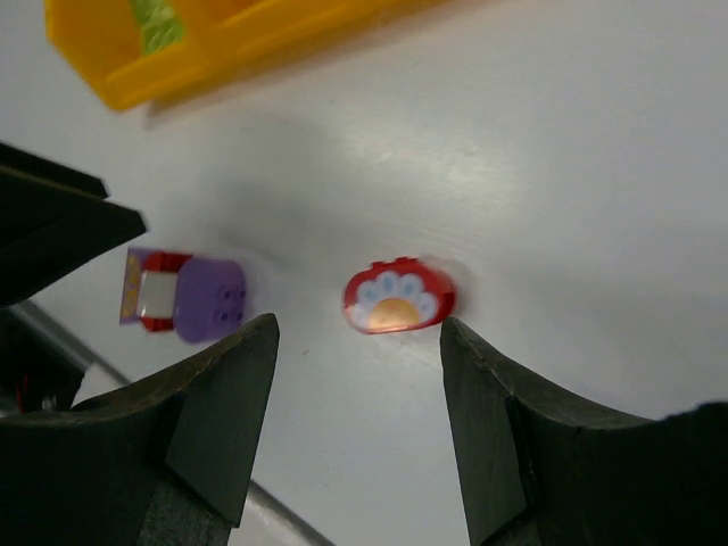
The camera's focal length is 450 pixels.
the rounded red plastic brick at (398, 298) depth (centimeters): 25.9
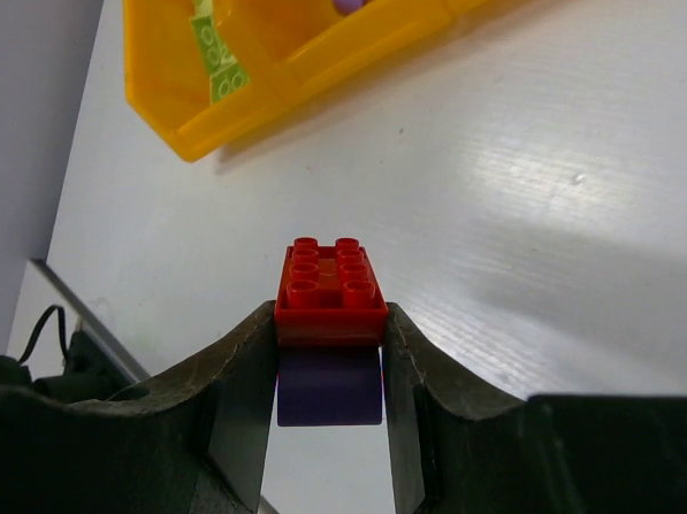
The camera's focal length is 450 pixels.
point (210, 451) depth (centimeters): 7.3
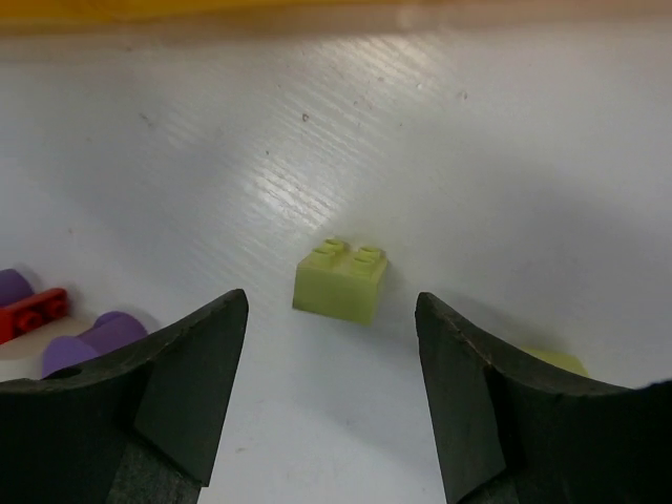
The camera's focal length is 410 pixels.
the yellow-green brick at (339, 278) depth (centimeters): 15.5
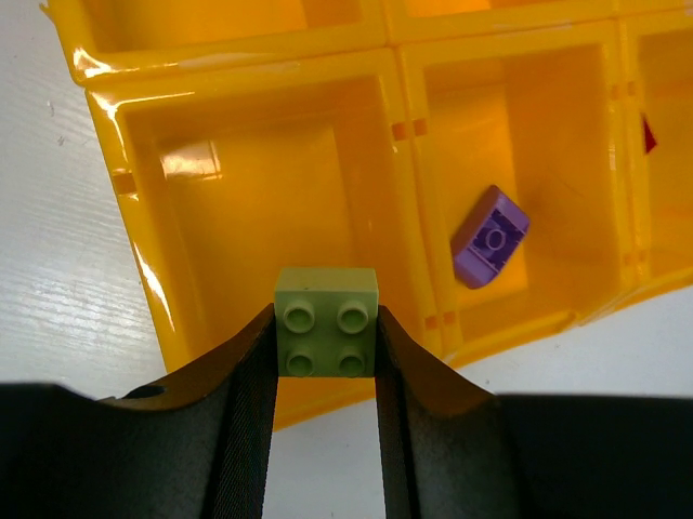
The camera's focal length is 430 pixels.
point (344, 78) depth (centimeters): 17.2
